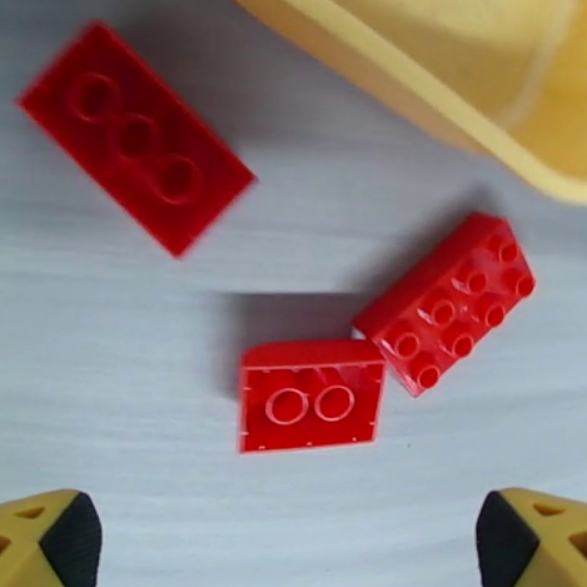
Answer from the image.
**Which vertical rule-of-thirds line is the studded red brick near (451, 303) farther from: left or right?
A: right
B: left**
B

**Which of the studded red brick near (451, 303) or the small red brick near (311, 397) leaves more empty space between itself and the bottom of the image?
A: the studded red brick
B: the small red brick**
A

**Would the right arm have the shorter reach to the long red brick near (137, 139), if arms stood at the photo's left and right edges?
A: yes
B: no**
B

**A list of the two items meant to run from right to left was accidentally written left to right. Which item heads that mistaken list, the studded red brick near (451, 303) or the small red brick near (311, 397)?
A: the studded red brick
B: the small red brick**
B

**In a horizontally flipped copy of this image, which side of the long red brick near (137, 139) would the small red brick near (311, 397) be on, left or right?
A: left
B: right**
A

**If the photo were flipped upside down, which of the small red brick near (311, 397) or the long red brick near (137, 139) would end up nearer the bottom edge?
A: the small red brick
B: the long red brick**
B

